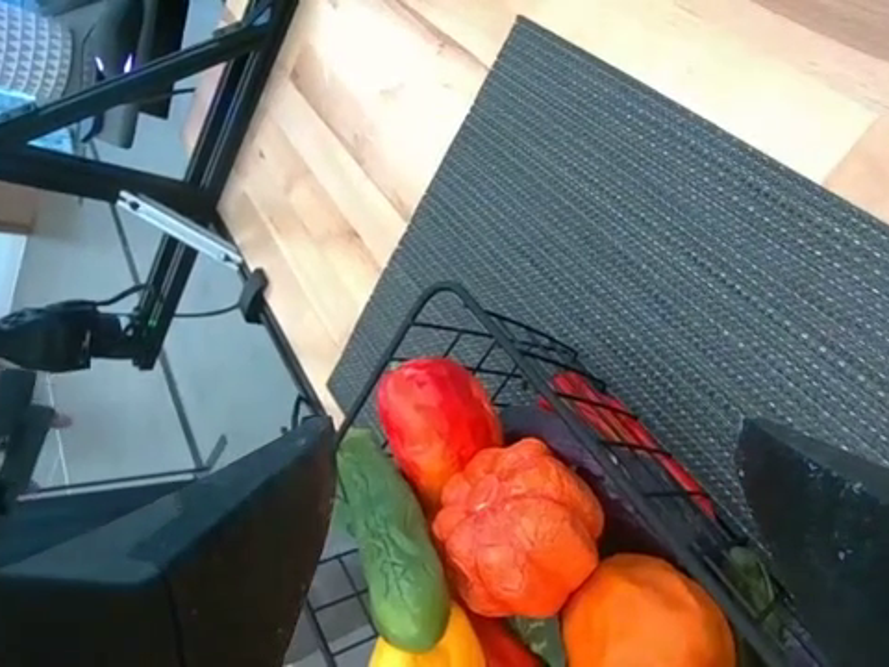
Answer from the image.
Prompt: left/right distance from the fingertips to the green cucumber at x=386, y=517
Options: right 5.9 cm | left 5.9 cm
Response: left 5.9 cm

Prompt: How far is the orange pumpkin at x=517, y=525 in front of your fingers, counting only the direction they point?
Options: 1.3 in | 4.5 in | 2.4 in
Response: 4.5 in

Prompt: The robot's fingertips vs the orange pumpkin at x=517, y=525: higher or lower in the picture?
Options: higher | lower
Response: higher

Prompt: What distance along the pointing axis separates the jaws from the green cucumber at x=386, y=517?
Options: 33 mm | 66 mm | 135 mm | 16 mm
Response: 135 mm

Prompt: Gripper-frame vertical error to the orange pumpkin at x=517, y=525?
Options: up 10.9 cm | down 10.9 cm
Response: down 10.9 cm

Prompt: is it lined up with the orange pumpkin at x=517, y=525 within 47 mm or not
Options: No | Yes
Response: No

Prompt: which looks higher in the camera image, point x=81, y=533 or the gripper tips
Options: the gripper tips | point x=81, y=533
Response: the gripper tips

